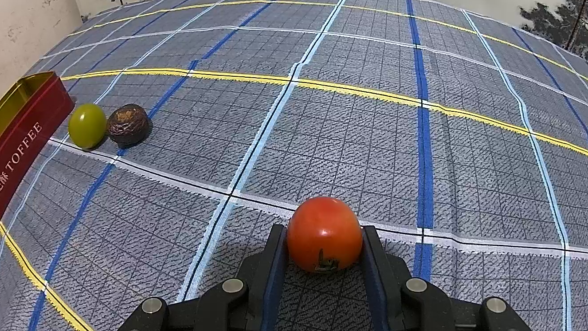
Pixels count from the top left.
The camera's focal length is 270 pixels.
If a vertical line is drawn on the image halfway between the green fruit at (x=87, y=124) and the red tomato-like fruit at (x=324, y=234), is the red tomato-like fruit at (x=324, y=234) to its left or right? right
To grab the red tomato-like fruit at (x=324, y=234) from the side while staying clear of the dark wrinkled fruit at (x=128, y=124), approach from its right or left side, camera's view? right
In a depth map from this camera where larger values mean farther, would the green fruit at (x=87, y=124) have a smaller value than the red tomato-like fruit at (x=324, y=234)? no
To centre the green fruit at (x=87, y=124) by trimming the frame, which side should I trim, left or right? right
